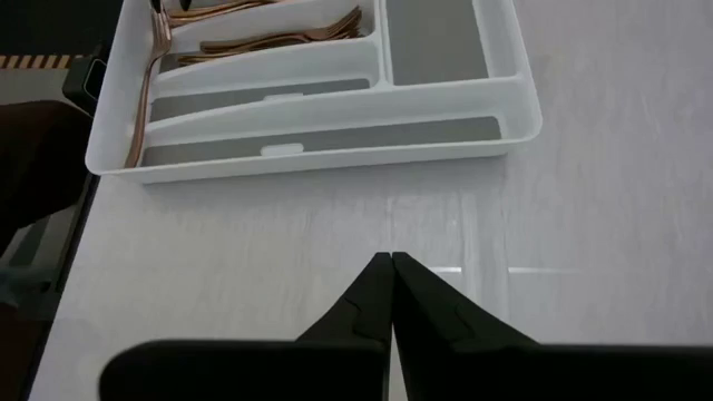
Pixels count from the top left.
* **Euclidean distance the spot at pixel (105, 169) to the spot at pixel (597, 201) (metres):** 0.433
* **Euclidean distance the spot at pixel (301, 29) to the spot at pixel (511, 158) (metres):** 0.254
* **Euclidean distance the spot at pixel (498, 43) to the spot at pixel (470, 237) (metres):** 0.192
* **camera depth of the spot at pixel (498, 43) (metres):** 0.346
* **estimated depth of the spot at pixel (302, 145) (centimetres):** 34.8
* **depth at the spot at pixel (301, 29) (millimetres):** 385
